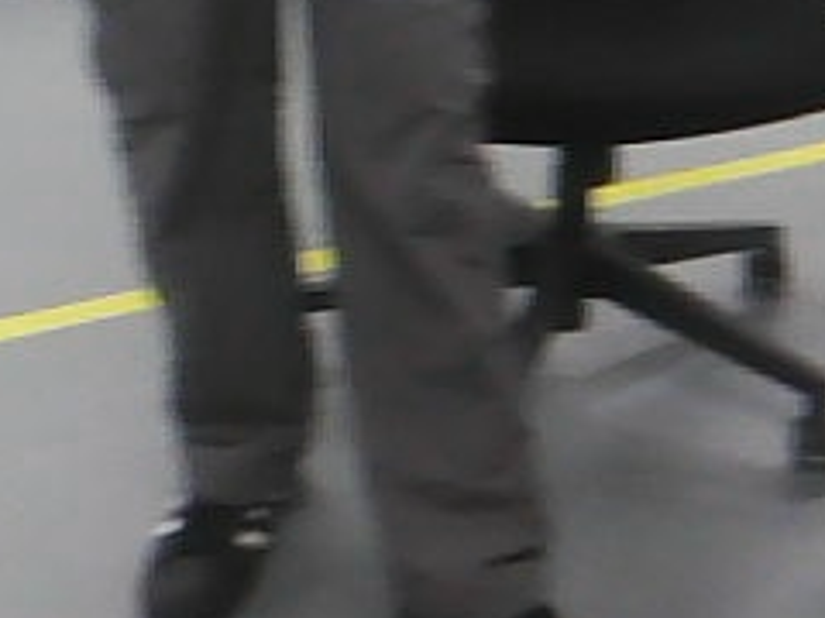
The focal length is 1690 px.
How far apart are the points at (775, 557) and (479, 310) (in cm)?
44.1
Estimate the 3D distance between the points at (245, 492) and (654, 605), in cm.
39.2
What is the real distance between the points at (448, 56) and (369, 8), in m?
0.072
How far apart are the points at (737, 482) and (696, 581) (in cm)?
18.6
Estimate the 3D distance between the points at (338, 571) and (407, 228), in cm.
40.0
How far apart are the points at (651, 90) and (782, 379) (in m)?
0.473
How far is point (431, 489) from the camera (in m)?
1.390
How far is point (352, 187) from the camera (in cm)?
140.2
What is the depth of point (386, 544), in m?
1.622
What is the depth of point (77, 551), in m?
1.630
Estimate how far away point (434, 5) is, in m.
1.290
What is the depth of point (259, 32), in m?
1.415
